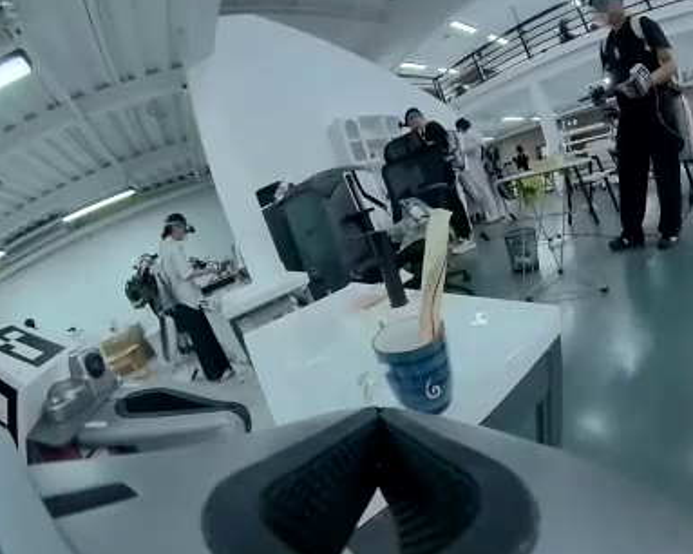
> Pixel x=241, y=279 — depth?
2.47 metres
> which is deeper pixel x=569, y=308 or pixel x=328, y=449
Pixel x=569, y=308
> How long would a straight line from pixel x=241, y=279 to pixel x=502, y=247 be?
2.42 metres
> Tell me which of pixel x=502, y=247 and pixel x=333, y=124 is more distant from the lens.
Pixel x=333, y=124
